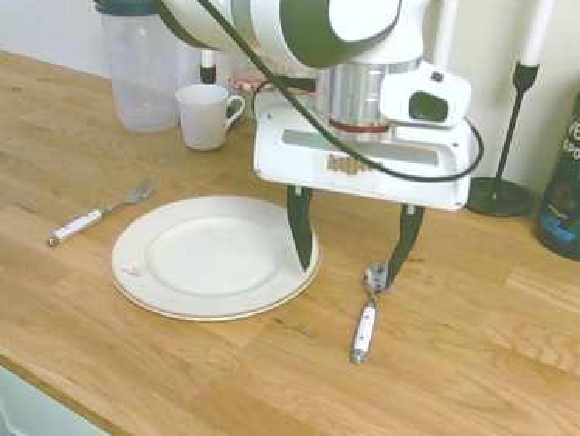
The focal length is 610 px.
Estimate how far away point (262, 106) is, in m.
0.55
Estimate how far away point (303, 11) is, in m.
0.38
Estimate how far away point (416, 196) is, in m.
0.54
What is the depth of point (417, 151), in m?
0.52
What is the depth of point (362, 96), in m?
0.48
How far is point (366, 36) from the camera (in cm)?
40.9
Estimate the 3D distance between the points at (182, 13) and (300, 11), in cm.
11.3
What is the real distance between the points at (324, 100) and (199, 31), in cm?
11.6
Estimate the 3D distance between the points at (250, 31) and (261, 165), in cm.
18.0
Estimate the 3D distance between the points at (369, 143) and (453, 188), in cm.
8.1
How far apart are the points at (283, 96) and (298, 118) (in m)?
0.03
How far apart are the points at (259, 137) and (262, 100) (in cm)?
3.3
